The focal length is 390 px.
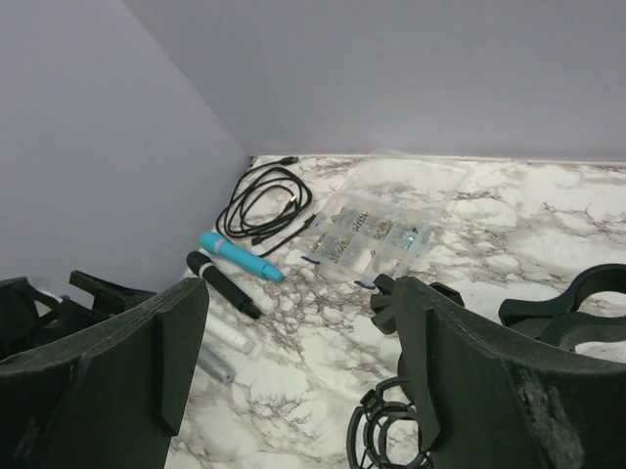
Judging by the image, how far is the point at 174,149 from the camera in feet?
2.723

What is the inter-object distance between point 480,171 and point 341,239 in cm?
26.6

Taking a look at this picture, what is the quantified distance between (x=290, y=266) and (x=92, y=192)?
389mm

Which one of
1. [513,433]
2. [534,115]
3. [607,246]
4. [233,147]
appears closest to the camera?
[513,433]

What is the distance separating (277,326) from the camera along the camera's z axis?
0.654 metres

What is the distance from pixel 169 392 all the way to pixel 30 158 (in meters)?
0.685

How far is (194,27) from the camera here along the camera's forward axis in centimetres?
70.3

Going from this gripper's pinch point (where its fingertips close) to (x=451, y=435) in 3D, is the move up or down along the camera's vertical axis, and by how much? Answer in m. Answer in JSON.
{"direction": "down", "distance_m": 0.027}

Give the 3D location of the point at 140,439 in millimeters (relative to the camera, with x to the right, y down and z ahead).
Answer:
(-42, 49, 92)

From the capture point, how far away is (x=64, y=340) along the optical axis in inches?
3.48

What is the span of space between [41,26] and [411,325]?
0.773m

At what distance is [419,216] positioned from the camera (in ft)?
2.139

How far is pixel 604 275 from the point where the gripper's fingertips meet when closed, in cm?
24.4

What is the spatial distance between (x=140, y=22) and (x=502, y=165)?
0.727 metres

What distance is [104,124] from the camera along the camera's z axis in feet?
2.316

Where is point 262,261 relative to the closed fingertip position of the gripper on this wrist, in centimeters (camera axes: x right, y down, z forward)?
(-9.3, 2.6, 56.7)

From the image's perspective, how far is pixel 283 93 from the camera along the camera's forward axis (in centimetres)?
75.5

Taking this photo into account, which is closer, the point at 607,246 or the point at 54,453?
the point at 54,453

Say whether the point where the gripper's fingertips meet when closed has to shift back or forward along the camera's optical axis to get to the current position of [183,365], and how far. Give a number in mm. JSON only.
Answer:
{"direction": "back", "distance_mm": 28}

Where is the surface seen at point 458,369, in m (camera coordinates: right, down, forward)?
(0.031, 0.029, 0.084)

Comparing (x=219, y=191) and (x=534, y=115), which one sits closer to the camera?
(x=534, y=115)

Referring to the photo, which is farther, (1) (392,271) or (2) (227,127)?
(2) (227,127)

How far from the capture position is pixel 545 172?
1.965 feet

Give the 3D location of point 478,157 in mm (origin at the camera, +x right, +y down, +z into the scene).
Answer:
(287, -139, 673)

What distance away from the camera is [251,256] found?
2.403 feet

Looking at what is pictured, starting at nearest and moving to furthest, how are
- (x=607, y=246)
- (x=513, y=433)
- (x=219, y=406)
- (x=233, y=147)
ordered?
(x=513, y=433) → (x=607, y=246) → (x=219, y=406) → (x=233, y=147)

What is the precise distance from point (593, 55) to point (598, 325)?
38.2 centimetres
